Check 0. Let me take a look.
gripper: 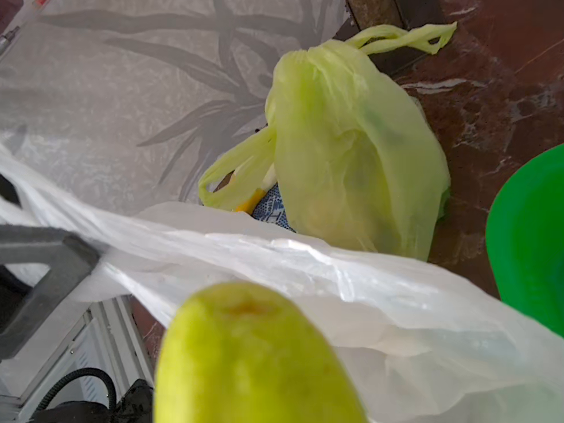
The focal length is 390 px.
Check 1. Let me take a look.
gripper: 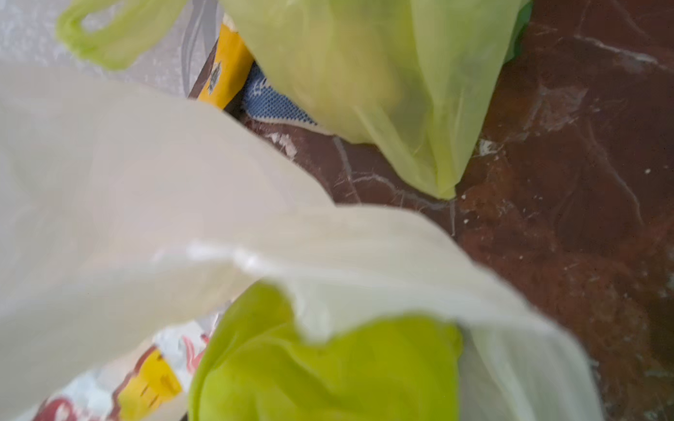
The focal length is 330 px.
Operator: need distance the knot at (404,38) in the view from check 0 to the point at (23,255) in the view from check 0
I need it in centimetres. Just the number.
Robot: 35
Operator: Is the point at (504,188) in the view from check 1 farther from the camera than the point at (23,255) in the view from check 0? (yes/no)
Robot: yes
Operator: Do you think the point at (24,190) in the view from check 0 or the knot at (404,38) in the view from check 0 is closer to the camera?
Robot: point at (24,190) in the view from check 0
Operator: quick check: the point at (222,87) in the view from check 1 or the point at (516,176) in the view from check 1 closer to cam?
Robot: point at (516,176) in the view from check 1
